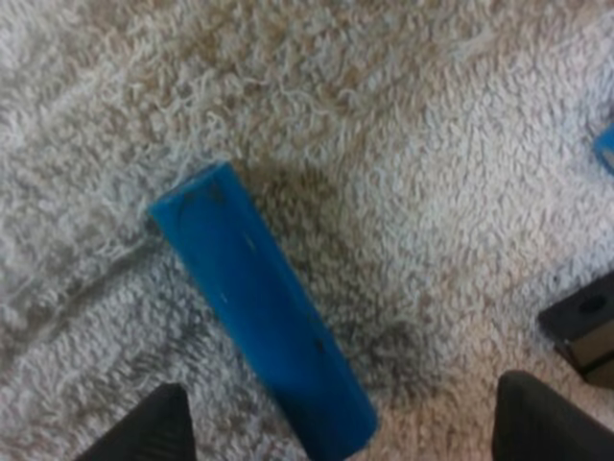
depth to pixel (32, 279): 5.0 in
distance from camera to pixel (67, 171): 4.8 in
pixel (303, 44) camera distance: 4.6 in
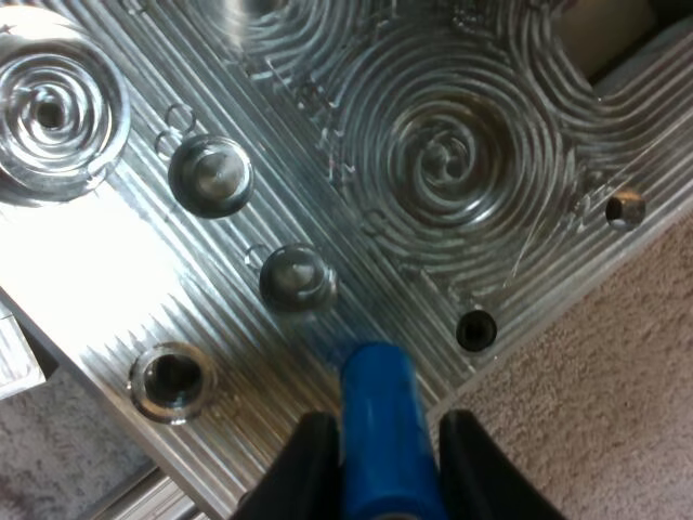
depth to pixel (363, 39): 5.8 in
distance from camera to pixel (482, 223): 6.3 in
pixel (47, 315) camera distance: 5.7 in
